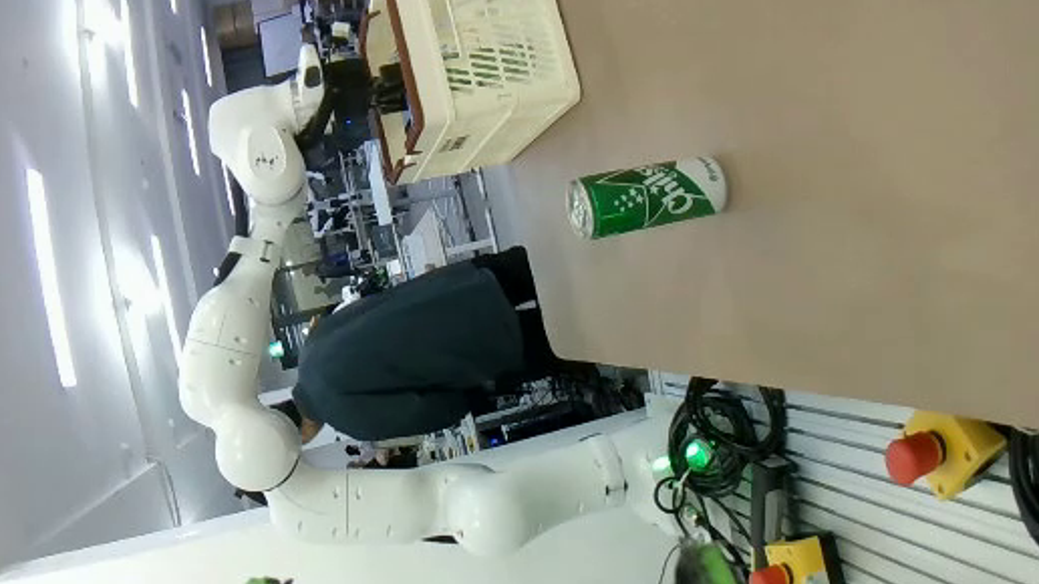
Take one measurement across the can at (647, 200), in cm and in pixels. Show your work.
True span ≈ 5.3 cm
Edge pixels: (641, 165), (652, 227)
Span in pixels = √((652 − 641)² + (227 − 165)²) = 63 px
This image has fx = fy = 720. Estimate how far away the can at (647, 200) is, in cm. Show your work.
Distance = focal length × true span ÷ span in pixels = 720 × 5.3 ÷ 63 = 60.6 cm
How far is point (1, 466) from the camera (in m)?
2.338
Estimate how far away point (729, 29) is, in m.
0.512
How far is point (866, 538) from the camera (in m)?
0.718
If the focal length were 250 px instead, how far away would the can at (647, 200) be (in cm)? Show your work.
Distance = focal length × true span ÷ span in pixels = 250 × 5.3 ÷ 63 = 21.0 cm
